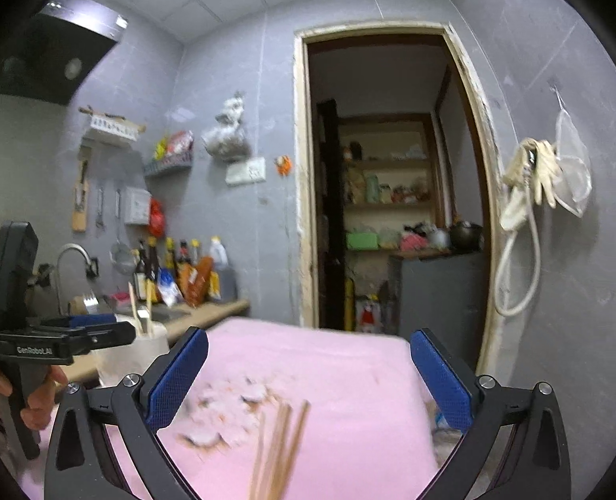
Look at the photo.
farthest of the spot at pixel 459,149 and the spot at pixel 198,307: the spot at pixel 459,149
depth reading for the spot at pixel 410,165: 1.92 metres
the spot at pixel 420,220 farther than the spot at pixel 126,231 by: 1.07 metres
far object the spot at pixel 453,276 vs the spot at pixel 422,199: the spot at pixel 422,199
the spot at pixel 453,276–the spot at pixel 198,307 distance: 1.13 metres
